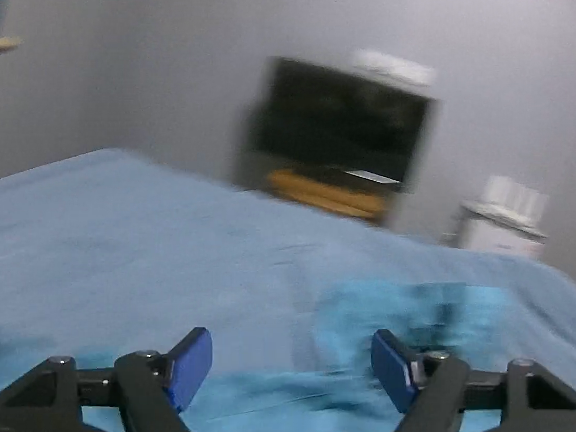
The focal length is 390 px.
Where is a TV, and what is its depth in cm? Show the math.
Position in the image: (317, 115)
Opposite edges: (264, 101), (416, 145)
Size in the image = √((416 − 264)² + (145 − 101)²) = 158 px
True size ≈ 72.8 cm
Depth = focal length × true size / size in the image = 390 × 72.8 / 158 = 179.7 cm
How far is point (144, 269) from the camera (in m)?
0.606
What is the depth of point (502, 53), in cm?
158.8
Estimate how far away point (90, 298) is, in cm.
49.2
